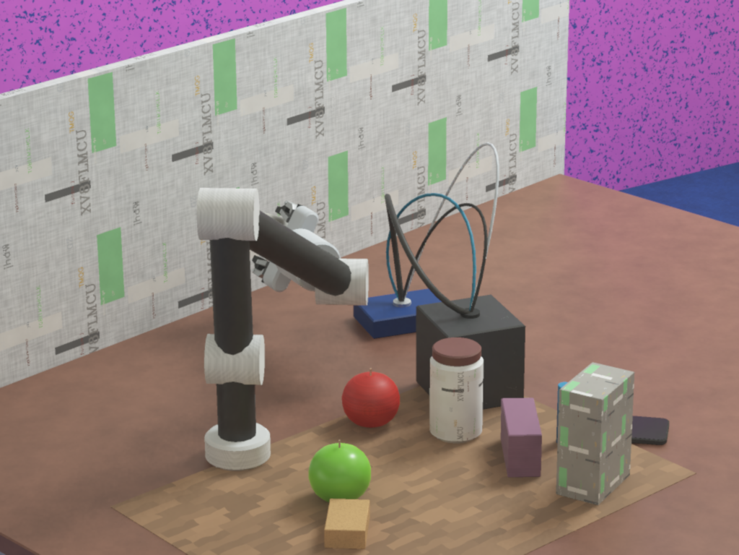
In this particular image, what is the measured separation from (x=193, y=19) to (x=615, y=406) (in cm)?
282.1

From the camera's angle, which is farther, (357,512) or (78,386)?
(78,386)

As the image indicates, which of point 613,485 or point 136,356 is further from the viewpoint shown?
point 136,356

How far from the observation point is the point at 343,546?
2.614 meters

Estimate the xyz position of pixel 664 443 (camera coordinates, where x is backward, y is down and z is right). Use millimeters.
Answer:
(-2866, 221, 394)

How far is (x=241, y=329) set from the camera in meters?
2.743

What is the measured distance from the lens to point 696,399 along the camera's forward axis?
9.841 ft

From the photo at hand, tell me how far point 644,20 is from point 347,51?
9.363 feet

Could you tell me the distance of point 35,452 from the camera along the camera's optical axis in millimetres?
2862

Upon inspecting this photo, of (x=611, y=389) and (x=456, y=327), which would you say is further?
(x=456, y=327)

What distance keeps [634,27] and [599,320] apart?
2.955 meters

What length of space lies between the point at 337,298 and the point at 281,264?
18.7 cm

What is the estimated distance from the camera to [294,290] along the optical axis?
3.371m

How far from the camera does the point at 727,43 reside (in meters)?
6.293

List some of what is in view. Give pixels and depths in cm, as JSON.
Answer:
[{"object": "box", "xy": [347, 524], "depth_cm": 261.8}, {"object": "block", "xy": [521, 437], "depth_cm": 276.2}]

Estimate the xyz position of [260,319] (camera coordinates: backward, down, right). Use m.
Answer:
(-3.269, 0.063, -0.167)

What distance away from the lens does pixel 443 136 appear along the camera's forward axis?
11.838 feet

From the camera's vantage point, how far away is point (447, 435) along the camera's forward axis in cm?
286.7
